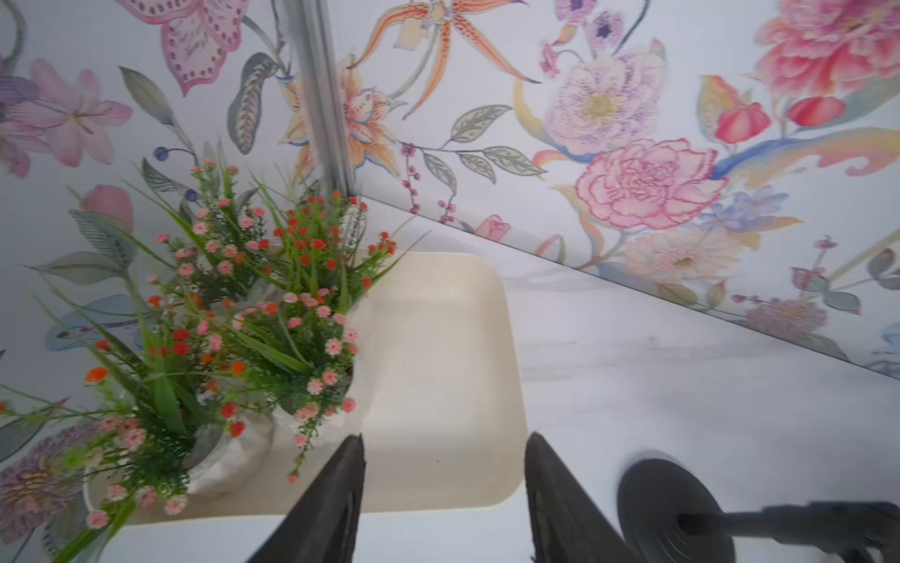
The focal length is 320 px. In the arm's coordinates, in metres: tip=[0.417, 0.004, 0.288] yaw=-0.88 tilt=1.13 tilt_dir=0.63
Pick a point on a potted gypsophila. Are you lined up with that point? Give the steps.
Potted gypsophila: at (164, 423)
Spot straight below the gripper: (411, 508)
Error right in the picture ~ -0.179 m
Error up in the picture ~ 0.040 m
Picture right, in the arm's axes = (cos(yaw), sin(yaw)) = (cos(-0.88), sin(-0.88)) = (0.637, -0.771)
Picture up, in the arm's axes = (-sin(yaw), cos(yaw)) = (0.771, 0.637)
Move = error right * picture right + error up * picture up = -0.179 * (0.637, -0.771) + 0.040 * (0.771, 0.637) = (-0.083, 0.163) m
Target = tip + move = (0.417, 0.004) + (-0.083, 0.163) = (0.334, 0.167) m
Distance to move = sqrt((-0.083)**2 + 0.163**2) = 0.183 m
Lined up (within 0.02 m)? 0.183 >= 0.02, so no
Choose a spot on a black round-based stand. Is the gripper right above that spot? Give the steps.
Black round-based stand: at (661, 491)
Spot straight below the gripper: (411, 508)
Error right in the picture ~ 0.263 m
Error up in the picture ~ 0.014 m
Picture right, in the arm's axes = (cos(yaw), sin(yaw)) = (cos(-0.88), sin(-0.88)) = (0.637, -0.771)
Picture up, in the arm's axes = (-sin(yaw), cos(yaw)) = (0.771, 0.637)
Move = error right * picture right + error up * picture up = 0.263 * (0.637, -0.771) + 0.014 * (0.771, 0.637) = (0.178, -0.194) m
Target = tip + move = (0.417, 0.004) + (0.178, -0.194) = (0.595, -0.190) m
Distance to move = sqrt(0.178**2 + (-0.194)**2) = 0.263 m
Lined up (within 0.02 m)? 0.263 >= 0.02, so no
